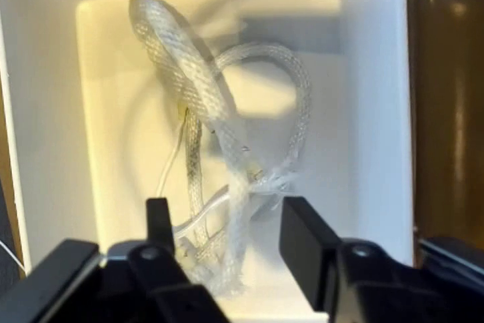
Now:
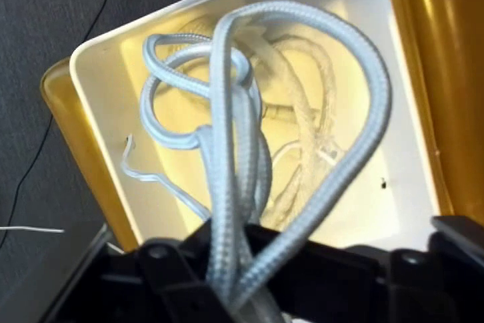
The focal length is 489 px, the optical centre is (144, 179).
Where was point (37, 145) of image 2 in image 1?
out of view
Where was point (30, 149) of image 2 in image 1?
out of view
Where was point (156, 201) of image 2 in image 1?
[62, 193]
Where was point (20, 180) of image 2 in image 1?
out of view
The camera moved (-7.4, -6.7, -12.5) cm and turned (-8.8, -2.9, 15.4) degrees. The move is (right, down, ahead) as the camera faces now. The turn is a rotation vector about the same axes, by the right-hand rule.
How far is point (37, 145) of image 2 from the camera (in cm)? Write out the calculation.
Same point in image 1: out of view, so can't triangulate
Depth by eye ~ 144.3 cm
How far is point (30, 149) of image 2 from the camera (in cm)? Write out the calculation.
Same point in image 1: out of view, so can't triangulate
Depth by eye ~ 145.2 cm
